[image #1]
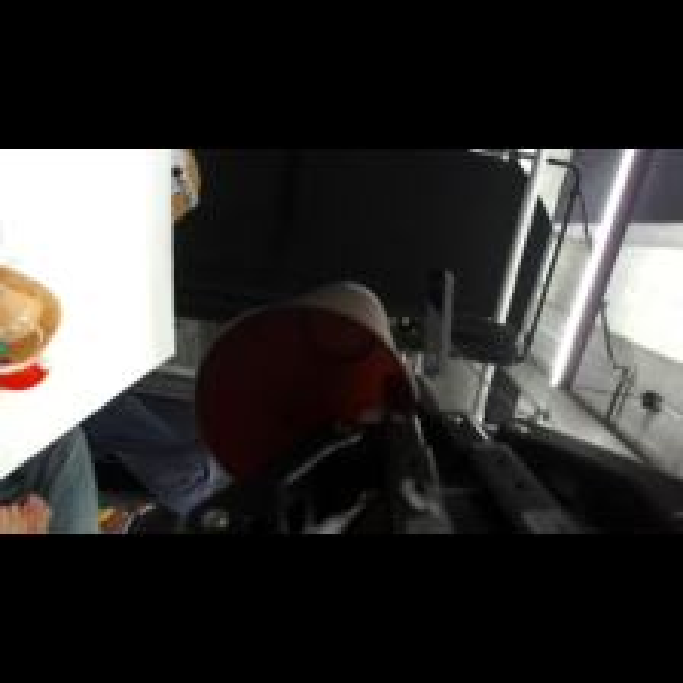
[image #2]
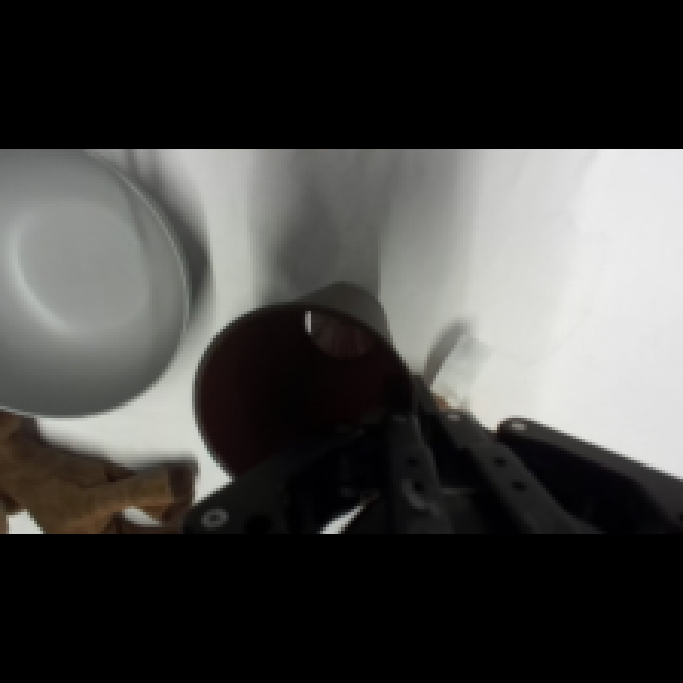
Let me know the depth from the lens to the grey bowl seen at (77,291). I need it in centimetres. 26.9 cm
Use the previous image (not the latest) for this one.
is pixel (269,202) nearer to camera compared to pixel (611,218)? Yep
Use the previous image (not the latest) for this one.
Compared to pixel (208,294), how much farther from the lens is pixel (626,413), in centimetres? 148.0 cm
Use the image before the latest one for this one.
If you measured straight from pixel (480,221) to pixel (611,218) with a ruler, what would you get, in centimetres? 198.8 cm
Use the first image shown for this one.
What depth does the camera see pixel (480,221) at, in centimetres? 115.8 cm
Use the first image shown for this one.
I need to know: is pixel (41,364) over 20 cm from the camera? Yep
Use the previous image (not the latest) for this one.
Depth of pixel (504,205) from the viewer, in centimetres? 115.0 cm
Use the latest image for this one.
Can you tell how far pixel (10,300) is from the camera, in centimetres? 26.1 cm
